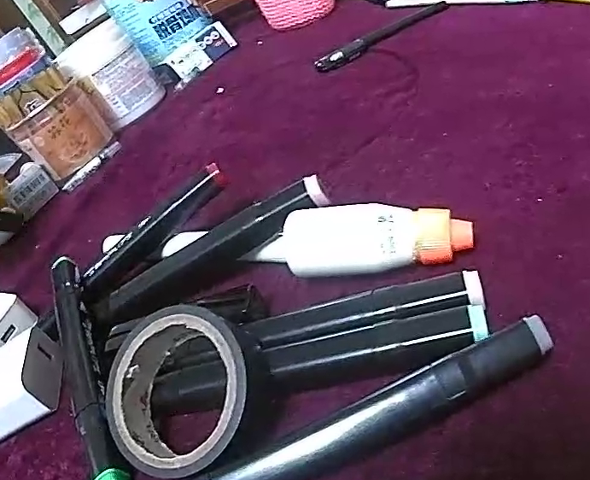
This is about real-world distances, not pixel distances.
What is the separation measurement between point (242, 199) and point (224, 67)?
0.286 metres

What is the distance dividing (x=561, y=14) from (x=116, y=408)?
15.70 inches

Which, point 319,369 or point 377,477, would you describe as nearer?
point 377,477

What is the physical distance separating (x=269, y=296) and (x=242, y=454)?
8.1 cm

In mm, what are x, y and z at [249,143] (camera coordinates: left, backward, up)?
(30, -357, 67)

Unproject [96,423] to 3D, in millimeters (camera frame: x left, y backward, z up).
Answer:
(78, -185, -69)

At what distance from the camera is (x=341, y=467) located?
5.81 inches

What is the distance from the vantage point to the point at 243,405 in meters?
0.153

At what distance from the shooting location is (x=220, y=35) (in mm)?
553

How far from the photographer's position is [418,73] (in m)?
0.338

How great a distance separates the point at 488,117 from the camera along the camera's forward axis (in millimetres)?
265

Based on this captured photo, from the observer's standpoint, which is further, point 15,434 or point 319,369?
point 15,434

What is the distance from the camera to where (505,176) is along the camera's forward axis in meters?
0.223

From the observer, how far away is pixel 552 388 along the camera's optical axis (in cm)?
13.9

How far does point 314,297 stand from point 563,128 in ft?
0.496

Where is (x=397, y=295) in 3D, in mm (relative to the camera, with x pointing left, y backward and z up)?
(-34, -173, -18)

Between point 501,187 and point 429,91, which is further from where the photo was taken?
point 429,91

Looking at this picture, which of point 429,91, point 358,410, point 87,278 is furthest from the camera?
point 429,91

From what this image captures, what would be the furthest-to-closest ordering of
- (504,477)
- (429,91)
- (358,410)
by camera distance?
(429,91) > (358,410) > (504,477)

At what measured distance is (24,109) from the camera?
44.2cm

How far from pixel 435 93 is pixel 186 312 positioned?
8.48 inches

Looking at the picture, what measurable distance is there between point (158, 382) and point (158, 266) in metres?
0.069

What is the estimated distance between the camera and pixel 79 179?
468mm
